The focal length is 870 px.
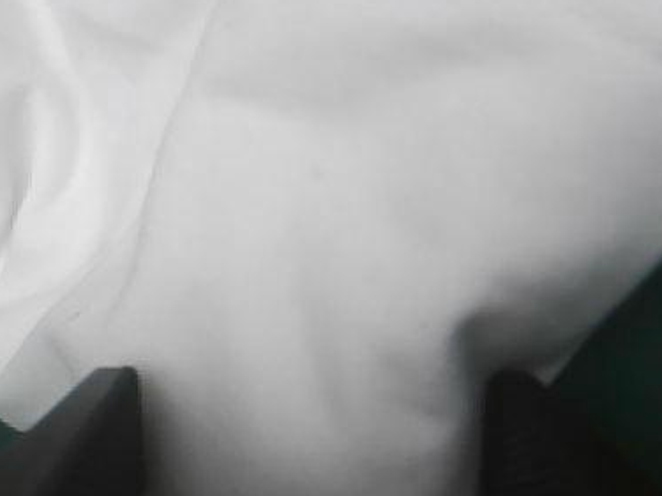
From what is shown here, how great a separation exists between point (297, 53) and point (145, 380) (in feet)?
0.17

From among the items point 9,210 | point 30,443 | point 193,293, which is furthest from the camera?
point 9,210

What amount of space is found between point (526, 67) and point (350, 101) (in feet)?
0.08

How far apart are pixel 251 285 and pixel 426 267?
0.083ft

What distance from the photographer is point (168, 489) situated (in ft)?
0.42

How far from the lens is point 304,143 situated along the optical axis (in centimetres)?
11.9

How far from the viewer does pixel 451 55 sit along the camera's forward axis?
113mm

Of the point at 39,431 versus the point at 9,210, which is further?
the point at 9,210

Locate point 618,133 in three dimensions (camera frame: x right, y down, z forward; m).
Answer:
(0.034, -0.014, 0.104)

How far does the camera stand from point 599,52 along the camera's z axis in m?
0.10

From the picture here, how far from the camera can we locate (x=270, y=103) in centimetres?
12.3

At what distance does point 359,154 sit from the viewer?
11.5 cm

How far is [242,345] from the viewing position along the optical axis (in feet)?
0.39

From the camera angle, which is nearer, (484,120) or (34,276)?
(484,120)

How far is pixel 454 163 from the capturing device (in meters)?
0.11

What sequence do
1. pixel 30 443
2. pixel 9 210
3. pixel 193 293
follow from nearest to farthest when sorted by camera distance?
pixel 30 443 → pixel 193 293 → pixel 9 210

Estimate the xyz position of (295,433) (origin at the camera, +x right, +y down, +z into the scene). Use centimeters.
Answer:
(-0.5, 2.4, 11.5)

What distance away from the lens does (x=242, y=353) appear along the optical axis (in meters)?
0.12

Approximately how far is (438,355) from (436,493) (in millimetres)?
19

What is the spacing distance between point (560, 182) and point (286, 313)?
0.04 meters

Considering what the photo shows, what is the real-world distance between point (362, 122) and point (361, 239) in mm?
16

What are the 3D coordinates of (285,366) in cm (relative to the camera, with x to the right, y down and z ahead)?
(-0.6, 1.6, 11.7)

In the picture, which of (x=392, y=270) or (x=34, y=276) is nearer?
(x=392, y=270)
